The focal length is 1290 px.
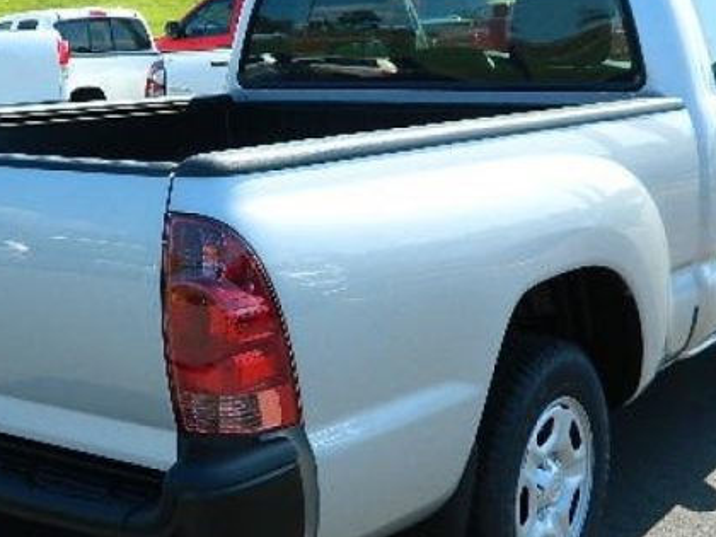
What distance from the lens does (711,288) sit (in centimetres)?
427

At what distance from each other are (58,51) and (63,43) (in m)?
0.35

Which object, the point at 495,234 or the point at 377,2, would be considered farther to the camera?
the point at 377,2

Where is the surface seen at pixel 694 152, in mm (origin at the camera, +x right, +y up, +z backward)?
(1040, 358, -4075)

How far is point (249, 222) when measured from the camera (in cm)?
236

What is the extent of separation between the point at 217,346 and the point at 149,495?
34 cm

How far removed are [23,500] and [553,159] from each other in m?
1.58

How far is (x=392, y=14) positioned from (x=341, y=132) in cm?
47

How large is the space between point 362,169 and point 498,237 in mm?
452

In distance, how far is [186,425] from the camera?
243cm

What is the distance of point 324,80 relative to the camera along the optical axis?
488cm

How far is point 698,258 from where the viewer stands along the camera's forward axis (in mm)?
4179

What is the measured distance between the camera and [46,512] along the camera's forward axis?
2.49 meters

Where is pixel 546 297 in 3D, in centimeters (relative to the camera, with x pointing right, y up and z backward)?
(51, -8, -354)

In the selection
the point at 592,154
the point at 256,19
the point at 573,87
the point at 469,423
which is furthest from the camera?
the point at 256,19

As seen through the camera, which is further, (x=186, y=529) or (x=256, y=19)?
(x=256, y=19)

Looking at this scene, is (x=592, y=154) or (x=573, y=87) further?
(x=573, y=87)

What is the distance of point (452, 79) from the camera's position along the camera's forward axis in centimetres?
461

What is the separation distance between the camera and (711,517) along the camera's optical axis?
4.25m

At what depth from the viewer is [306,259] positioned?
2.45 metres

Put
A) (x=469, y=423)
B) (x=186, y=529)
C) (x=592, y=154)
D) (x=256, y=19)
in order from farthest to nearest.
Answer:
(x=256, y=19)
(x=592, y=154)
(x=469, y=423)
(x=186, y=529)

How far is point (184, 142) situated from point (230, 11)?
1320 cm

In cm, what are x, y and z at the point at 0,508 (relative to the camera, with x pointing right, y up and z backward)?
(-72, -48, -255)
